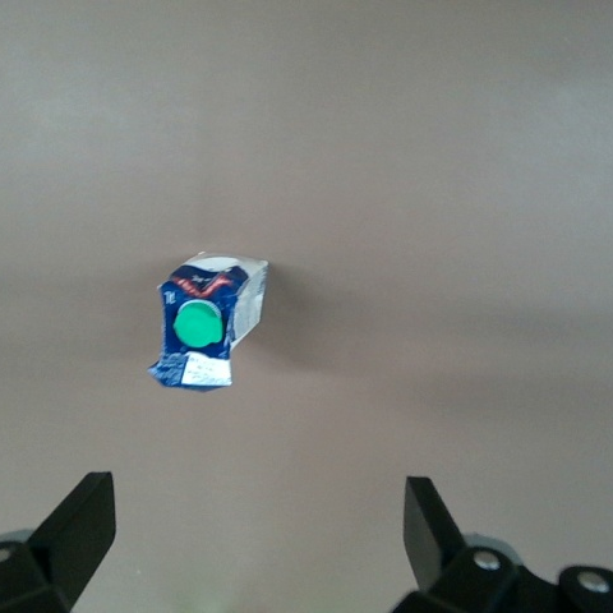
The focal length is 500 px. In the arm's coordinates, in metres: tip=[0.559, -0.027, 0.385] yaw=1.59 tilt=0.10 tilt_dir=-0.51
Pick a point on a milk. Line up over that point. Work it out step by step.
Milk: at (206, 321)
Going straight down, the gripper lands at: (301, 291)
Error right in the image ≈ -0.062 m
Error up in the image ≈ 0.011 m, ignoring height (the point only appears below the landing spot because of the viewpoint)
Image right, in the arm's axes = (cos(yaw), sin(yaw)) = (cos(1.59), sin(1.59)) = (-0.019, 1.000)
Image up, in the arm's axes = (-sin(yaw), cos(yaw)) = (-1.000, -0.019)
Move = error right · image right + error up · image up = -0.062 · (-0.019, 1.000) + 0.011 · (-1.000, -0.019) = (-0.010, -0.062) m
Target = tip + move = (0.559, -0.027) + (-0.010, -0.062) = (0.549, -0.089) m
Distance to move = √((-0.010)² + (-0.062)²) = 0.063 m
Already lined up (within 0.02 m)? 0.063 ≥ 0.02, so no
